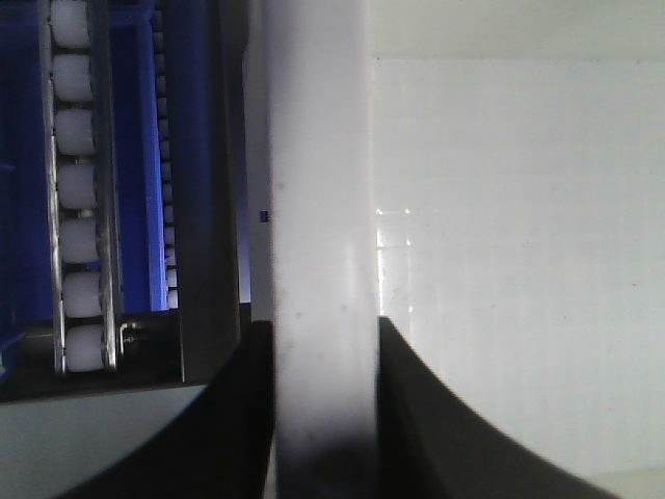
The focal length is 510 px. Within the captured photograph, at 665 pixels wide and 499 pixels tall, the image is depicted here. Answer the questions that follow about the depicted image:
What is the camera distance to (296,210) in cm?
8.9

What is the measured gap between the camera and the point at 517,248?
0.981 ft

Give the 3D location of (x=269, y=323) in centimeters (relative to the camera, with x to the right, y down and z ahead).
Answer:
(-1.1, 2.2, 11.7)

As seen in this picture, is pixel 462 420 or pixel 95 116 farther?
pixel 95 116

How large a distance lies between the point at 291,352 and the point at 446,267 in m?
0.22

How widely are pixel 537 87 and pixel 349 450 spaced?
28.4cm

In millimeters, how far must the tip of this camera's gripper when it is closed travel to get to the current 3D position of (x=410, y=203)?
179

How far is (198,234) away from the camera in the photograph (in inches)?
13.49

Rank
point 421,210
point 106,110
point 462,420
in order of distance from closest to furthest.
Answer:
1. point 462,420
2. point 421,210
3. point 106,110

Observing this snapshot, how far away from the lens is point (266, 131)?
0.294ft

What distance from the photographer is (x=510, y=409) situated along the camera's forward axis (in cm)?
29.4

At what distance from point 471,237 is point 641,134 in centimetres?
13.7

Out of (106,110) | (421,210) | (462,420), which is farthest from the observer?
(106,110)

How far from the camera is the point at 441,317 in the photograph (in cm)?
29.0

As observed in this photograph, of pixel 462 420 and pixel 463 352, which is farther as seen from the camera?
pixel 463 352

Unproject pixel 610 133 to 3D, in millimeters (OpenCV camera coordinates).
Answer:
(175, -58, 313)

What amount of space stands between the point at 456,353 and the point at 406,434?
0.745ft

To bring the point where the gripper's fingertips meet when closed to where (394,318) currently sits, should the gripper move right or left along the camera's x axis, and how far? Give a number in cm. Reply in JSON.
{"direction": "right", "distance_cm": 4.1}

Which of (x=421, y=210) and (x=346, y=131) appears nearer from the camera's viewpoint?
(x=346, y=131)

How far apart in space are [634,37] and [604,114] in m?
0.05

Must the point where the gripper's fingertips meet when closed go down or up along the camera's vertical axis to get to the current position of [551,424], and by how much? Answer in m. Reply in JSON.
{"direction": "down", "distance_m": 0.082}

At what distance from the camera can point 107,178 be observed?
34.3cm

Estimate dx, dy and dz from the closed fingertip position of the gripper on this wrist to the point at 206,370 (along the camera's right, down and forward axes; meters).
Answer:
(-0.070, 0.056, 0.194)

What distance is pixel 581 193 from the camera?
0.996 ft

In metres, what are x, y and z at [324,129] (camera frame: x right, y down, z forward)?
(0.001, -0.018, 0.091)

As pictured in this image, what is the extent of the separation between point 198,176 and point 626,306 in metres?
0.28

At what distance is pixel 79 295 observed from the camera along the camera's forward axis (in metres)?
0.34
